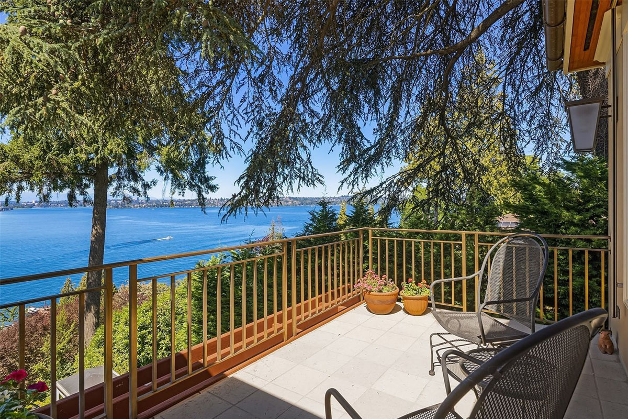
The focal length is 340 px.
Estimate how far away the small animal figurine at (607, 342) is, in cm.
294.9
